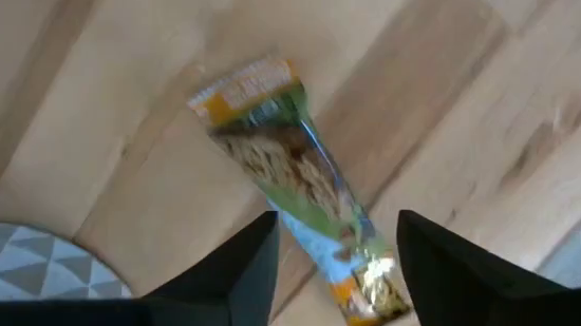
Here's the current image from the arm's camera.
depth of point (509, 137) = 13.5 cm
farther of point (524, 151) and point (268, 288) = point (524, 151)
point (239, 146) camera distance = 12.8 cm
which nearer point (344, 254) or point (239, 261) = point (239, 261)
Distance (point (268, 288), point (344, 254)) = 5.4 cm
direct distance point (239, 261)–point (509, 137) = 12.2 cm
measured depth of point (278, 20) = 12.5 cm
